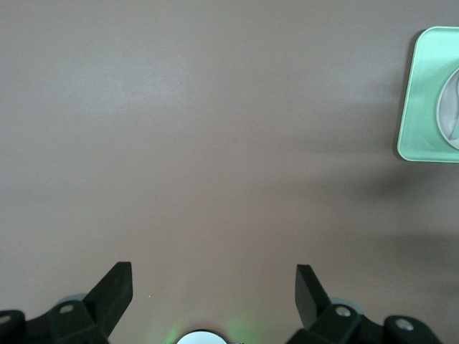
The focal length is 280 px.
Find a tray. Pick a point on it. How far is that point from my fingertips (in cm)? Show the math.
Where the fingertips would meet: at (214, 280), depth ≈ 16.4 cm
Tray: at (423, 100), depth ≈ 57.4 cm
Forward = object depth - fingertip depth = 57.4 - 16.4 = 41.0 cm
Right of the fingertips ≈ 41.0 cm
Down from the fingertips ≈ -21.7 cm
Total distance = sqrt(forward^2 + right^2 + down^2) = sqrt(41.0^2 + 41.0^2 + (-21.7)^2) = 61.9 cm
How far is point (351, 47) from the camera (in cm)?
55.3
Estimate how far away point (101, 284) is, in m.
0.127
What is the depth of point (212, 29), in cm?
54.6
